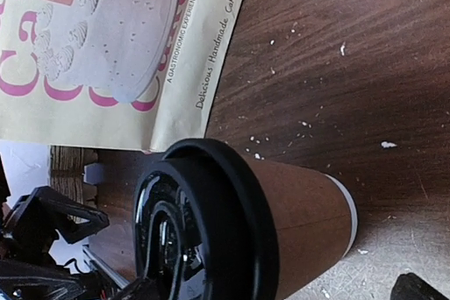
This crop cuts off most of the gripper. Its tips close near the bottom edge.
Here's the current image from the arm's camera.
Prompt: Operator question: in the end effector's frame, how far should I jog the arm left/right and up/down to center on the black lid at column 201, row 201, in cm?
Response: It's 2.3 cm left and 3.3 cm up.

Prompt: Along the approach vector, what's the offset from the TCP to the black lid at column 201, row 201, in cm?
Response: 1.1 cm ahead.

